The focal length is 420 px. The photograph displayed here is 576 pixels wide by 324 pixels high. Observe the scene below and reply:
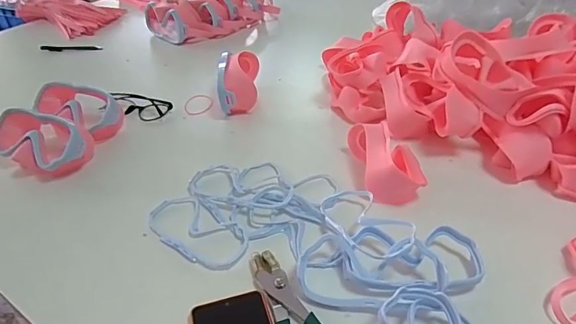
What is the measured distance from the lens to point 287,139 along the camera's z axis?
2.477 feet

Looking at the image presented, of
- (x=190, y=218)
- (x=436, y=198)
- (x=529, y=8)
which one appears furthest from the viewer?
(x=529, y=8)

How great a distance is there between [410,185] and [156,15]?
77.7 cm

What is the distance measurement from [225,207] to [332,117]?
30.5 cm

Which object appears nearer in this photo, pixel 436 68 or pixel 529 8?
pixel 436 68

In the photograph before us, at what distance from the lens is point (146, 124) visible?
0.734 m

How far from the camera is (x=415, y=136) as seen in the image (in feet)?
2.257

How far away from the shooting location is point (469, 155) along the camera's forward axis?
2.109 feet

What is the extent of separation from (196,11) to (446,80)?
640 mm

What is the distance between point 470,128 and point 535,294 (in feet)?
0.791

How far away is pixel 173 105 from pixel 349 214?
1.345 ft

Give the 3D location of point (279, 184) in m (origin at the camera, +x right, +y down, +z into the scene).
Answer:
(-0.013, 0.032, 0.603)

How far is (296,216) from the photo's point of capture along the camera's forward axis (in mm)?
550

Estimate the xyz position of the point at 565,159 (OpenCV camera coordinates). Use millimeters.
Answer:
(389, -3, 592)

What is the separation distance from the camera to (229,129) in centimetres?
73.1

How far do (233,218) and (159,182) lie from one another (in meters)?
0.171

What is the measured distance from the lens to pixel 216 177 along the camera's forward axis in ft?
1.991

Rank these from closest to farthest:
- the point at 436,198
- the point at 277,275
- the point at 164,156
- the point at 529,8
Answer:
the point at 277,275 < the point at 436,198 < the point at 164,156 < the point at 529,8

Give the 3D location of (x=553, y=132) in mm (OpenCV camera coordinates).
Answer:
(364, -41, 580)

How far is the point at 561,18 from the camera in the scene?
72.7 centimetres

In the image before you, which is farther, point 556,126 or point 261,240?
point 556,126

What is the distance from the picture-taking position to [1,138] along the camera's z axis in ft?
2.113

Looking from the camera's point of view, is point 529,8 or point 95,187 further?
point 529,8
